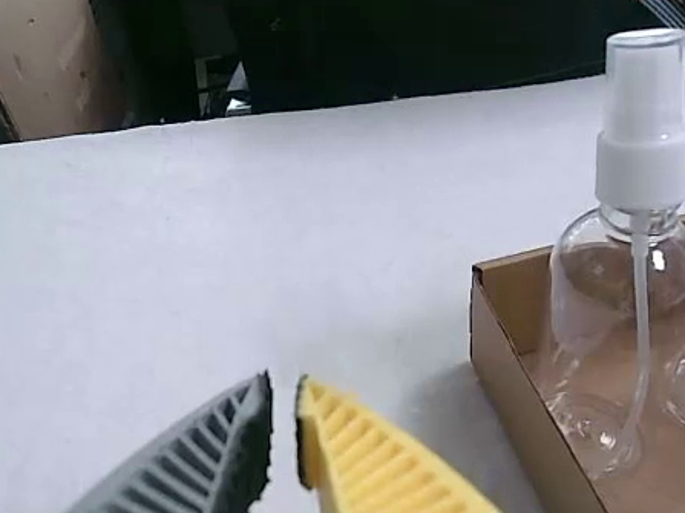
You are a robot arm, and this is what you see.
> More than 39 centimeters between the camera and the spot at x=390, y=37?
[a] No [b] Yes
b
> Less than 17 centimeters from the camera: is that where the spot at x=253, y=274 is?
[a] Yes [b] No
b
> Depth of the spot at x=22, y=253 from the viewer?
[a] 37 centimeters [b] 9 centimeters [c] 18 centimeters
a
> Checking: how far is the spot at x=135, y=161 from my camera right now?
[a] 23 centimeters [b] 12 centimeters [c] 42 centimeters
c
